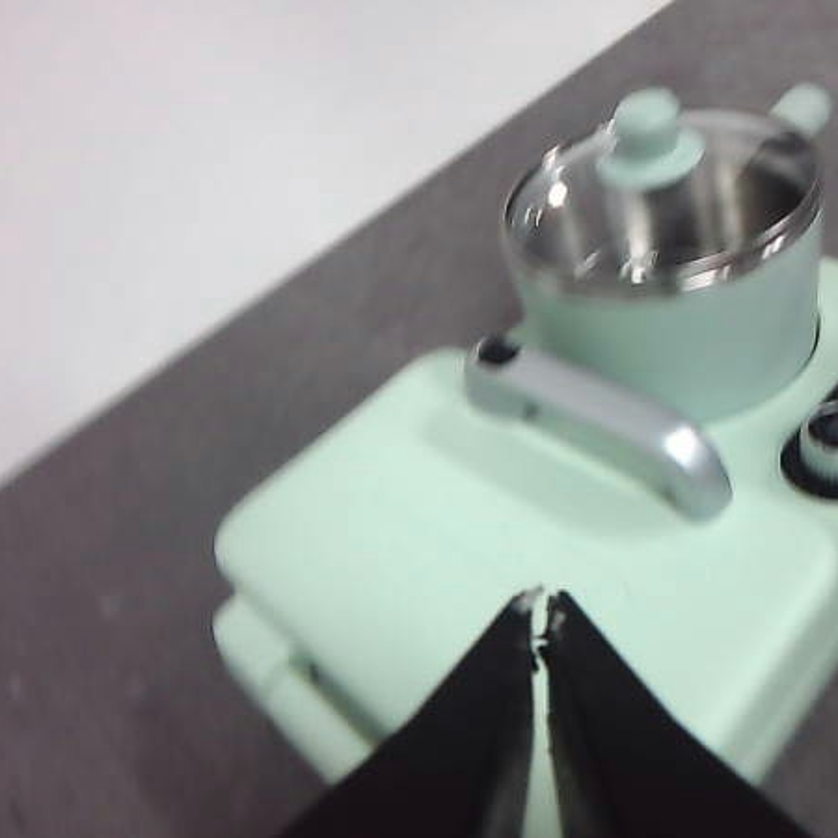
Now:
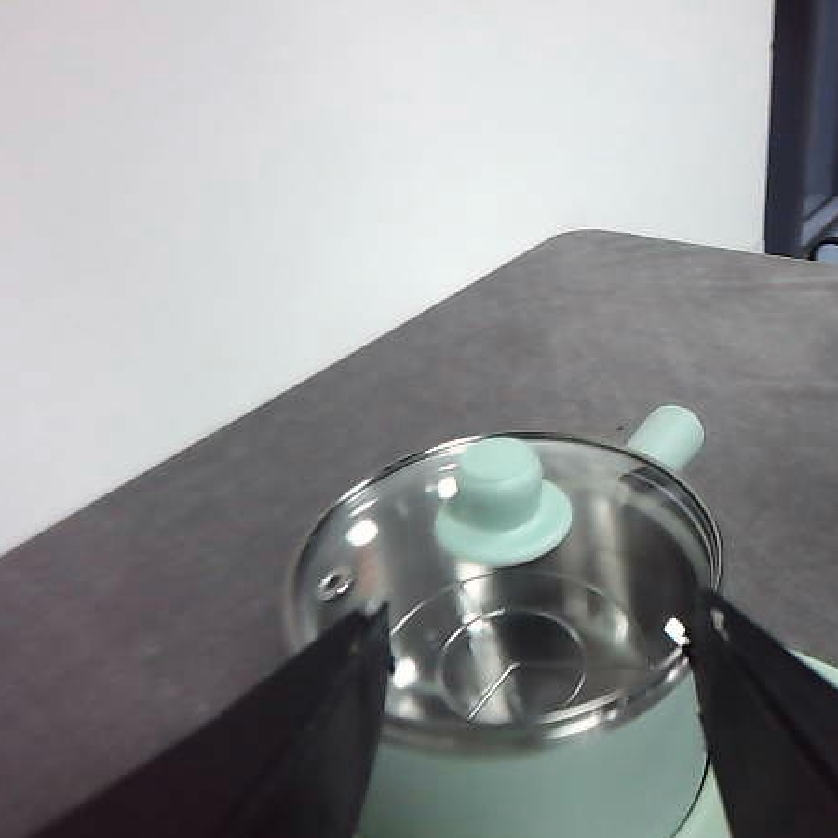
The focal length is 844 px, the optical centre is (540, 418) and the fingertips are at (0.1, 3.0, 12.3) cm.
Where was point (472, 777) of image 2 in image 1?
[636, 320]
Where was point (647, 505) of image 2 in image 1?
[768, 154]
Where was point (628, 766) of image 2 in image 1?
[744, 316]
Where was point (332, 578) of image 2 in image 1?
[532, 208]
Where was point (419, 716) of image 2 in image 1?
[599, 283]
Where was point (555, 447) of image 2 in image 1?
[696, 118]
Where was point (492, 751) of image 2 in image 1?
[647, 300]
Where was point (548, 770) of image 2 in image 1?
[686, 314]
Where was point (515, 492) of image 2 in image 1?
[659, 128]
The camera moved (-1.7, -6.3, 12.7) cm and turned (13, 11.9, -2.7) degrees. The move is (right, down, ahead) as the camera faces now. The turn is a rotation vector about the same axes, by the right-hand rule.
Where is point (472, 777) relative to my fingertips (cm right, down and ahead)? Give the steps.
In image 1: (636, 320)
Lens distortion: small
With the camera's turn undone = (636, 320) rotated by (-13, -11.9, 2.7) degrees = (459, 513)
Disparity in y = 513 − 777 = -264 px
Pixels from centre = 513 − 418 = 95 px
Depth = (focal length × move down − pixels from centre × move ahead) / disparity = (844 × (-6.3) − 95 × 12.7) / (-264) = (-5317.2 − 1206.5) / (-264) = -6523.7 / (-264) = 24.7 cm
Right of the camera = (x − centre x) × depth / focal length = (472 − 540) × 24.7 / 844 = -2.0 cm
Down from the camera = (y − centre y) × depth / focal length = (777 − 418) × 24.7 / 844 = 10.5 cm
Offset = (right, down, depth) − fingertips = (-2.0, 10.5, 24.7) − (0.1, 3.0, 12.3) = (-2.1, 7.5, 12.4) cm
Would closing now pinch that exact spot? no
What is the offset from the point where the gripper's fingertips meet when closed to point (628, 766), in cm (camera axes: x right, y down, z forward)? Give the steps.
In image 1: (744, 316)
Lens distortion: small
With the camera's turn undone = (744, 316) rotated by (-13, -11.9, 2.7) degrees = (564, 514)
Disparity in y = 514 − 766 = -252 px
Pixels from centre = 514 − 418 = 96 px
Depth = (focal length × move down − pixels from centre × move ahead) / disparity = (844 × (-6.3) − 96 × 12.7) / (-252) = (-5317.2 − 1219.2) / (-252) = -6536.4 / (-252) = 25.9 cm
Right of the camera = (x − centre x) × depth / focal length = (628 − 540) × 25.9 / 844 = 2.7 cm
Down from the camera = (y − centre y) × depth / focal length = (766 − 418) × 25.9 / 844 = 10.7 cm
Offset = (right, down, depth) − fingertips = (2.7, 10.7, 25.9) − (0.1, 3.0, 12.3) = (2.6, 7.7, 13.6) cm
Would closing now pinch that exact spot? no
